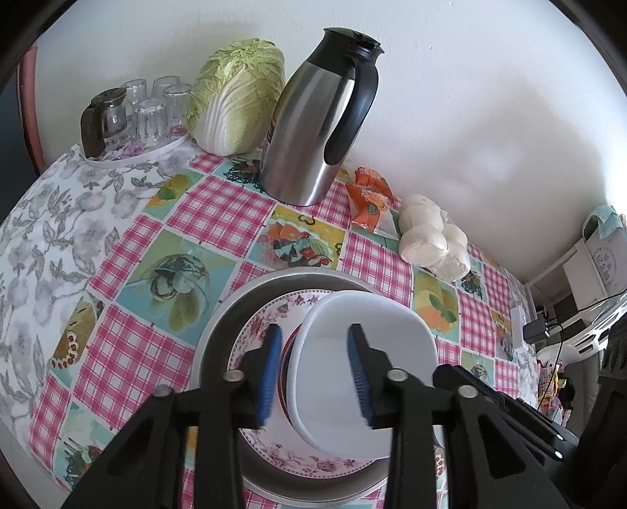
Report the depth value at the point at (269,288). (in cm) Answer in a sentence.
The z-distance from the camera to the point at (269,288) is 22.0cm.
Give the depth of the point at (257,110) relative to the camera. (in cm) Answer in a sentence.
The camera is separated from the point at (257,110) by 29.4cm.
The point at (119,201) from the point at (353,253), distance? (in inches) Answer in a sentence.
The real-world distance between the point at (119,201) and the point at (353,253) is approximately 14.6in.
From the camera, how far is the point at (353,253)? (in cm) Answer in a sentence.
The z-distance from the camera to the point at (353,253) is 35.7cm.
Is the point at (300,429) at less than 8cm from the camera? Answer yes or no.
no
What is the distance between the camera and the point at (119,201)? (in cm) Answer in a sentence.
The point at (119,201) lies at roughly 26.3cm from the camera.
